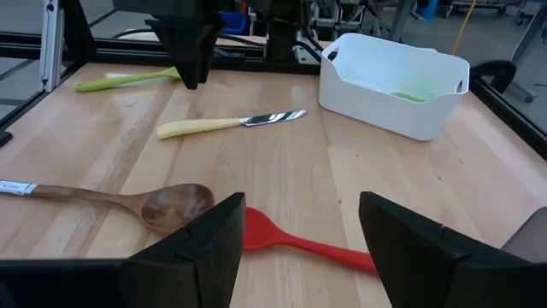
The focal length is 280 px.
fingertips to the white bin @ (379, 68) along approach axis ... 407 mm
remaining fingertip advance to the red spoon @ (265, 235) ... 114 mm
jaw alignment to the white bin ... right 169 mm; up 28 mm
lateral and vertical end effector move to the red spoon @ (265, 235) ... left 20 mm; down 100 mm
required gripper move to reach the brown wooden spoon @ (167, 206) ... left 113 mm; down 82 mm; forward 133 mm
the knife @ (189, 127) offset from gripper (L/R) ... left 125 mm
